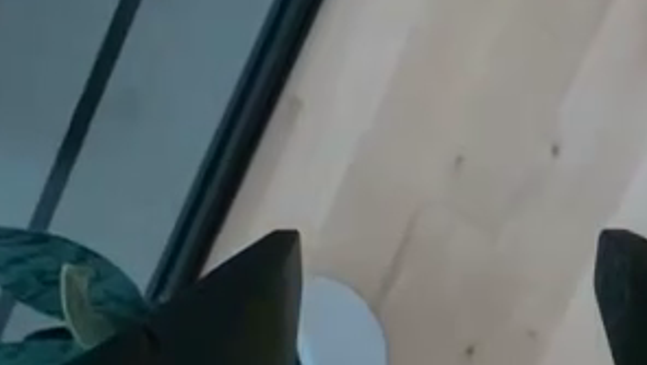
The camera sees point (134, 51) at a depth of 1.763 m.
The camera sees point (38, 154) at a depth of 1.957 m.
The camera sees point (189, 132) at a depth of 1.649 m.
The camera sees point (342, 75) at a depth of 0.419 m.
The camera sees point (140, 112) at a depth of 1.741 m.
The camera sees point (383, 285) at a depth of 0.395 m.
